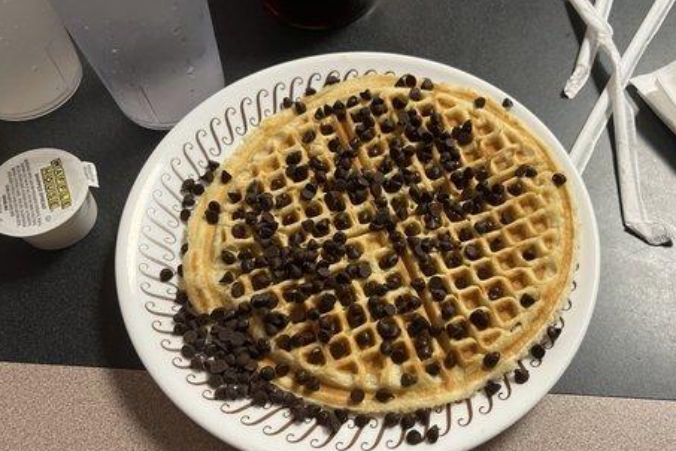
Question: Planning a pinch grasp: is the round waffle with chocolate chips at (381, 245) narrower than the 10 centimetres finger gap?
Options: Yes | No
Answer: No

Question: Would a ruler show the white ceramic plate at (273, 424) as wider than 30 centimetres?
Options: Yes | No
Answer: No

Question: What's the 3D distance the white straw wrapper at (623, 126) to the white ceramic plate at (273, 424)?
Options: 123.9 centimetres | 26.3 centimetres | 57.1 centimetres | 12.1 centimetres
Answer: 26.3 centimetres

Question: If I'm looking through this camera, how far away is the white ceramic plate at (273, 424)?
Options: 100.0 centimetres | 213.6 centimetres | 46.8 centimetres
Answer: 46.8 centimetres

